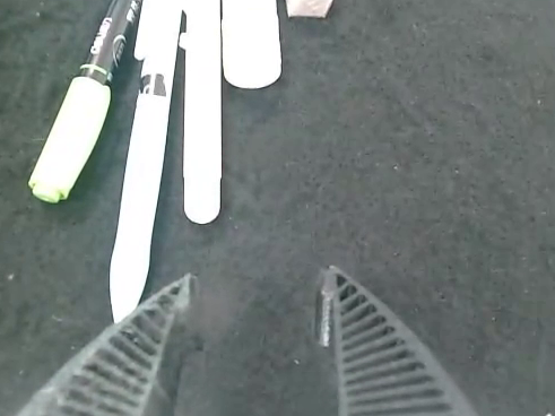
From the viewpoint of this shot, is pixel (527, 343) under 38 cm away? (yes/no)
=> yes
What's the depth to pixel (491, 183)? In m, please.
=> 0.197 m
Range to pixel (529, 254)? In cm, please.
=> 19.1 cm
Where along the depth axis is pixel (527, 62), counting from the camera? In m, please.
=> 0.220 m
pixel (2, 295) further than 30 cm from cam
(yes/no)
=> no
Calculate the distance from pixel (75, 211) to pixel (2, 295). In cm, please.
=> 3.2 cm
